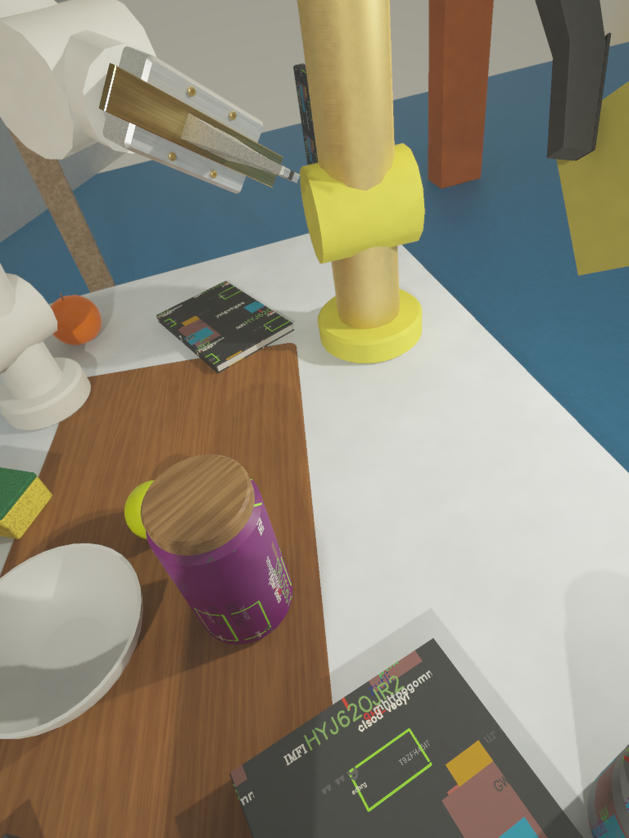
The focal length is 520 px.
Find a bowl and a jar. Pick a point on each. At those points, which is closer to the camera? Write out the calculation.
Bowl: pixel (64, 635), depth ≈ 44.6 cm
Jar: pixel (219, 547), depth ≈ 33.1 cm
Compare the depths: 33.1 < 44.6
Closer to the camera: jar
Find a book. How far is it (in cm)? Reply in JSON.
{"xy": [223, 325], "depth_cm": 74.3}
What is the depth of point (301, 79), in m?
1.725
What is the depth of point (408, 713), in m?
0.347
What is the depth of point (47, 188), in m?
1.812
